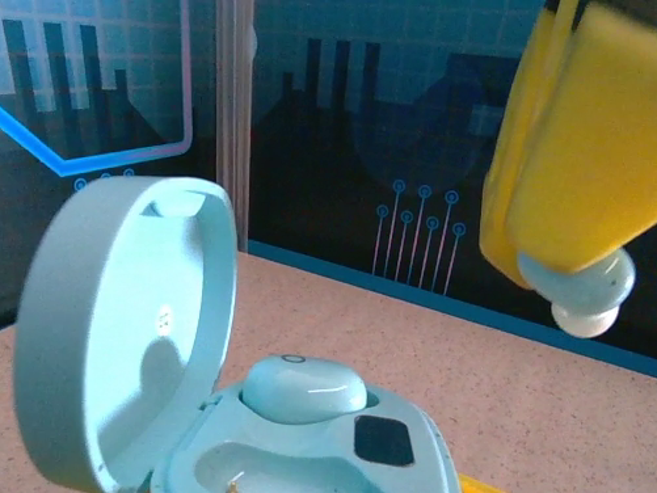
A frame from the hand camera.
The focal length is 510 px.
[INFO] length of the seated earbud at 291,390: 0.020 metres.
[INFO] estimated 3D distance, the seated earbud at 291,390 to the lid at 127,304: 0.028 metres.
